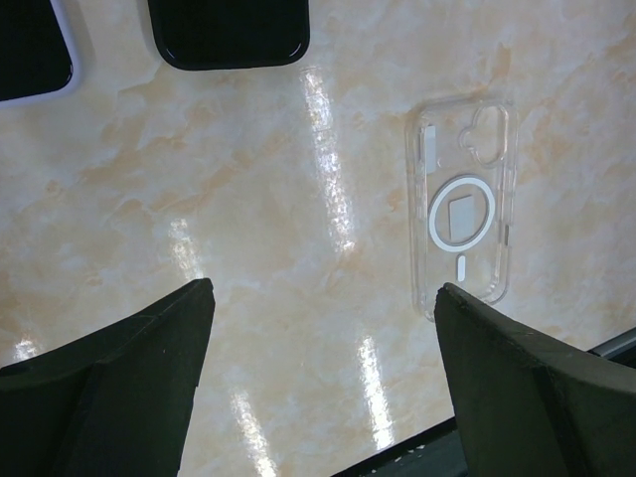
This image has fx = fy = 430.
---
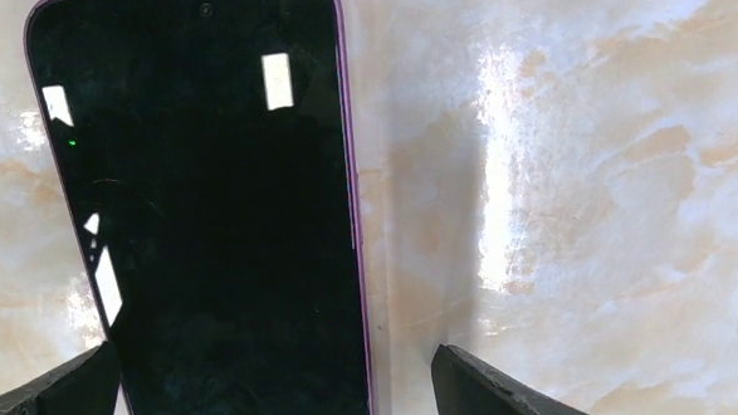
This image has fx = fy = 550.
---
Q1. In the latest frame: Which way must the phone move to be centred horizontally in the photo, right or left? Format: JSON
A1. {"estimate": "right"}

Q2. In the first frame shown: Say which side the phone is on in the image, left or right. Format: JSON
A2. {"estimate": "left"}

